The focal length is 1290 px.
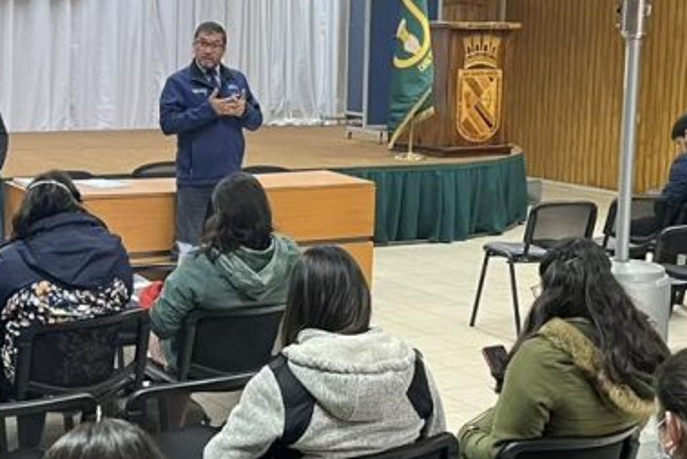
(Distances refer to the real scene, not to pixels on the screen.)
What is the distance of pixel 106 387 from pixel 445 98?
653 centimetres

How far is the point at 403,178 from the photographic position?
9845 millimetres

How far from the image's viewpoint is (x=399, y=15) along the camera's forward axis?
11.9 metres

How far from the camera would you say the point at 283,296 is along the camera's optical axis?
4382mm

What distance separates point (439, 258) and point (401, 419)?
652cm

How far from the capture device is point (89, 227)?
4247 millimetres

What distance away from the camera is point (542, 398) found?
10.3 ft

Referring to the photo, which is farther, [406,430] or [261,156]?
[261,156]

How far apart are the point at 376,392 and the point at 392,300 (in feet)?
16.7

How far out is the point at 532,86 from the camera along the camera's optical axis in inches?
559

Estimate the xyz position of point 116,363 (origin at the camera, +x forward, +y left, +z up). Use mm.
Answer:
(4231, 741, -439)

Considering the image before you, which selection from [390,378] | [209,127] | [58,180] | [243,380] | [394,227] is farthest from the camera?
[394,227]

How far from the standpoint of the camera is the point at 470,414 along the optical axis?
5.64 metres

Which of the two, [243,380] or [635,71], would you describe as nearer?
[243,380]

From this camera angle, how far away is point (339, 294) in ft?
9.90

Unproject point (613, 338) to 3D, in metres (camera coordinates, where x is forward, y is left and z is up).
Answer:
(3.21, -0.67, -0.27)

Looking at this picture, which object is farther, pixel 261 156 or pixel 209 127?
pixel 261 156

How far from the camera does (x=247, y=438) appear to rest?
2.87 meters

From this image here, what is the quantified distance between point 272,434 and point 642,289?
8.19ft

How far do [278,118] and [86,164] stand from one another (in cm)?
375

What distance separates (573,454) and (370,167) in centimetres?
653

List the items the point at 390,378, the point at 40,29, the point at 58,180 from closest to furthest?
the point at 390,378, the point at 58,180, the point at 40,29

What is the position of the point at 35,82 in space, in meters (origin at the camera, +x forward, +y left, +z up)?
(11.80, 2.80, 1.34)
